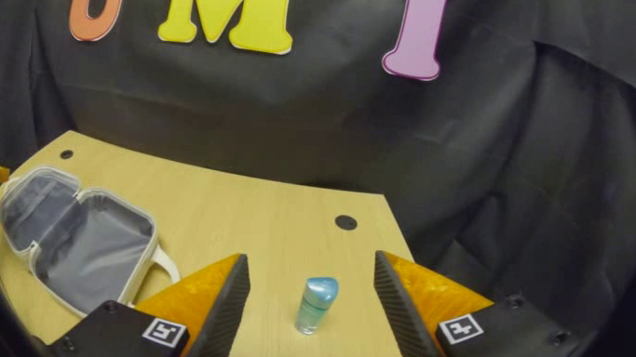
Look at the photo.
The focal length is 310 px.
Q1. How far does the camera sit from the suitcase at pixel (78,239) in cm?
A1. 41.9

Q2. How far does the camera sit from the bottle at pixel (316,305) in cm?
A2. 35.7

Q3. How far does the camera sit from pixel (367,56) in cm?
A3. 61.9

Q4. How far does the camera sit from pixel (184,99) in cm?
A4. 67.2

